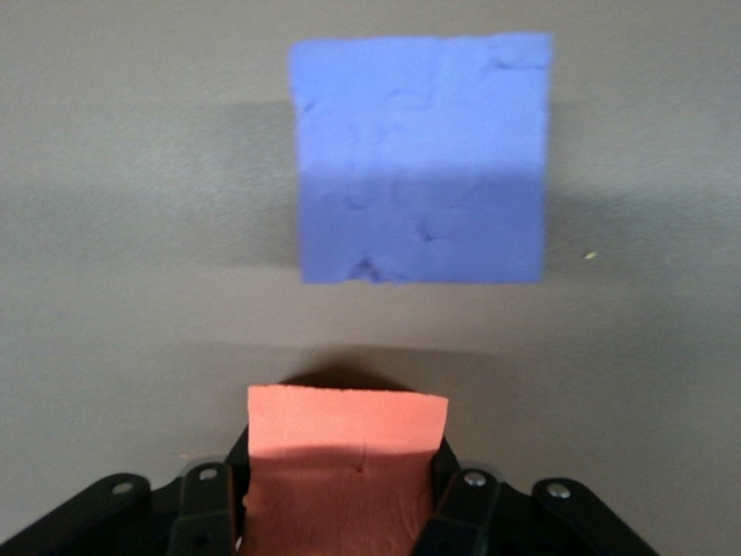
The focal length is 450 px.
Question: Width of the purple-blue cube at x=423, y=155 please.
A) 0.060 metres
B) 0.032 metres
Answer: A

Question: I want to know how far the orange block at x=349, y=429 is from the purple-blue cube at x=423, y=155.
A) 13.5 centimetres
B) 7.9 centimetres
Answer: B

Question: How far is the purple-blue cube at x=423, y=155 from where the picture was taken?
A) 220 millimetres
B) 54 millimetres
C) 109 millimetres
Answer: C

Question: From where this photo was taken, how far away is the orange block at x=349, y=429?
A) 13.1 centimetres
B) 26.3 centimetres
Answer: A

